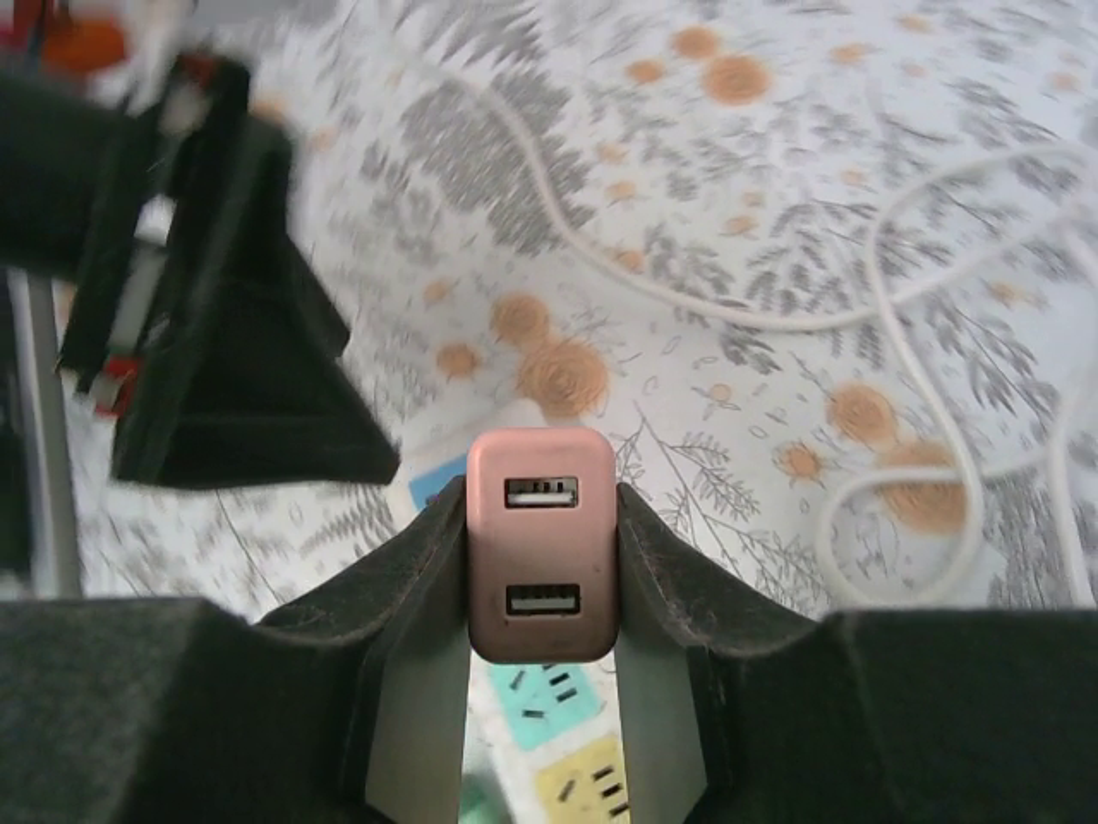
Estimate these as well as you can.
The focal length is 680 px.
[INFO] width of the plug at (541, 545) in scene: 22 millimeters
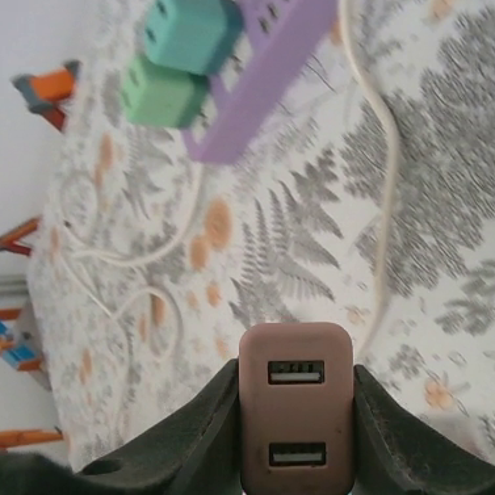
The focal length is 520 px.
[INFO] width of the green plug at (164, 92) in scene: 50 millimeters
